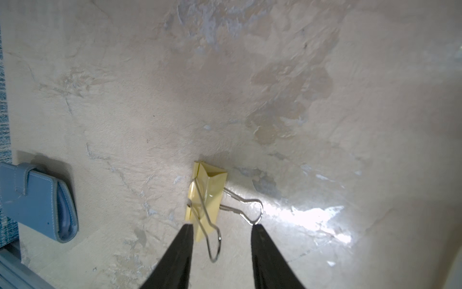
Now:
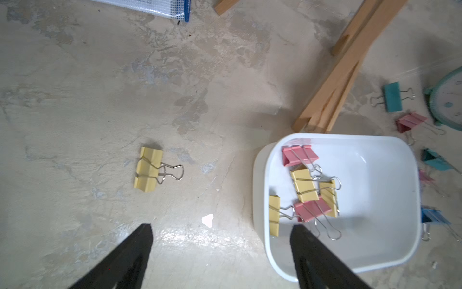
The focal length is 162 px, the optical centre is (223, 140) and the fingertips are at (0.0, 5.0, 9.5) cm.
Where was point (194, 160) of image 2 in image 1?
[286, 196]
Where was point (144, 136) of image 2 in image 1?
[199, 142]
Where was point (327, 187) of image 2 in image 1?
out of view
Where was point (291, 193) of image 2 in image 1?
out of view
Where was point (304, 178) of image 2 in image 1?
out of view
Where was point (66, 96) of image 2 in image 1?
[108, 80]
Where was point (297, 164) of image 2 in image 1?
out of view
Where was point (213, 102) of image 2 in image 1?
[349, 71]
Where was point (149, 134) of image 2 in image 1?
[206, 139]
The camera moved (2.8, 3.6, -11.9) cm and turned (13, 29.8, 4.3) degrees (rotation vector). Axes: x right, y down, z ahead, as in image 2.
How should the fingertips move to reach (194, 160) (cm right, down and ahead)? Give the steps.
Match in image 1: (286, 196)
Lens distortion: small
Corrected for the turn = (286, 196) rotated by (-13, -29.8, -4.3) degrees = (206, 234)
Parallax in y = 234 - 160 = 74 px
Pixels from centre = 234 - 140 = 94 px
Depth = (focal length × move down - pixels from centre × move ahead) / parallax = (162 × 3.6 - 94 × (-11.9)) / 74 = (583.2 - (-1118.6)) / 74 = 1701.8 / 74 = 23.0 cm
Right of the camera = (x - centre x) × depth / focal length = (194 - 223) × 23.0 / 162 = -4.1 cm
Down from the camera = (y - centre y) × depth / focal length = (160 - 140) × 23.0 / 162 = 2.8 cm
From the fingertips = (right, down, depth) - fingertips = (-4.1, 2.8, 23.0) - (0.0, 5.0, 9.5) = (-4.1, -2.2, 13.5) cm
Would closing now pinch that exact spot? no
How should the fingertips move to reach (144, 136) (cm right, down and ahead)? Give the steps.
Match in image 1: (199, 142)
Lens distortion: small
Corrected for the turn = (199, 142) rotated by (-13, -29.8, -4.3) degrees = (94, 192)
Parallax in y = 192 - 136 = 56 px
Pixels from centre = 192 - 140 = 52 px
Depth = (focal length × move down - pixels from centre × move ahead) / parallax = (162 × 3.6 - 52 × (-11.9)) / 56 = (583.2 - (-618.8)) / 56 = 1202 / 56 = 21.5 cm
Right of the camera = (x - centre x) × depth / focal length = (144 - 223) × 21.5 / 162 = -10.5 cm
Down from the camera = (y - centre y) × depth / focal length = (136 - 140) × 21.5 / 162 = -0.5 cm
From the fingertips = (right, down, depth) - fingertips = (-10.5, -0.5, 21.5) - (0.0, 5.0, 9.5) = (-10.5, -5.5, 12.0) cm
Would closing now pinch that exact spot? no
